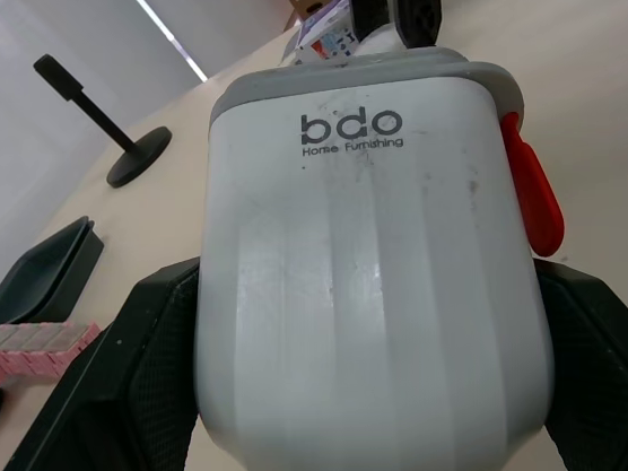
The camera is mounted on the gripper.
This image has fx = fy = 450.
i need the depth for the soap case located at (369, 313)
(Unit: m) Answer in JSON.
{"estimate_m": 0.07}
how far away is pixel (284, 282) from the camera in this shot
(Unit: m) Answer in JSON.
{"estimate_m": 0.07}
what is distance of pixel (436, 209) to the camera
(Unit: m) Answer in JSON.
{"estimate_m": 0.07}
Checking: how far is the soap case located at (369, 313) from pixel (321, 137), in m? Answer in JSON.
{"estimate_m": 0.04}
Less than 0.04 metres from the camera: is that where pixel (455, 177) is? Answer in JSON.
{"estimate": false}
